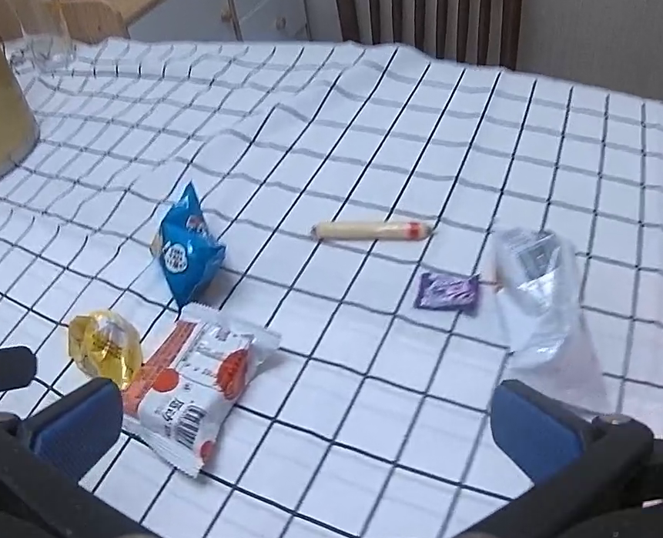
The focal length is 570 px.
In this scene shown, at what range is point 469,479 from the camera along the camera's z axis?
0.973 ft

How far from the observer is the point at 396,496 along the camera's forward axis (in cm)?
29.6

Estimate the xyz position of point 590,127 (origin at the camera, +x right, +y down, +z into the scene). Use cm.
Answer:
(24.5, -13.1, 49.1)

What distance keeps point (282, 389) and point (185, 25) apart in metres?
0.757

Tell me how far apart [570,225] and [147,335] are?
1.064 feet

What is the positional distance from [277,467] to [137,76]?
1.775 ft

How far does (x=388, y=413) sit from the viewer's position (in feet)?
1.086

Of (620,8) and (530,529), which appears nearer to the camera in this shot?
(530,529)

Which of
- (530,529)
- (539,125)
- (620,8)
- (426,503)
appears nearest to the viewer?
(530,529)

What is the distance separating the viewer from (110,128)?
0.589 meters

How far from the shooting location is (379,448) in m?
0.317

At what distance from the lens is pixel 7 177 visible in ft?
1.829

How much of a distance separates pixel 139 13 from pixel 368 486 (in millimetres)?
761

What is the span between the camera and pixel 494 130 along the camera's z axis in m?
0.500

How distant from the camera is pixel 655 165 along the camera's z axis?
1.465 ft

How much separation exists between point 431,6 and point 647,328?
101.8 centimetres

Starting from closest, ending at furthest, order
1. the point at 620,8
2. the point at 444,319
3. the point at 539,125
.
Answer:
the point at 444,319 < the point at 539,125 < the point at 620,8

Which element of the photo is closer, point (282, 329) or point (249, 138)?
point (282, 329)

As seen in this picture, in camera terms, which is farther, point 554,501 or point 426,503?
point 426,503

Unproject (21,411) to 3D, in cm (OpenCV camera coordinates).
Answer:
(-21.6, 10.2, 35.3)

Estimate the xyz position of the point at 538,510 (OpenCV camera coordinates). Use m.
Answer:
(0.027, 0.031, 0.065)

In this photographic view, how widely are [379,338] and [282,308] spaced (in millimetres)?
72

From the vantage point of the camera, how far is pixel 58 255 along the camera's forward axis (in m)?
0.460
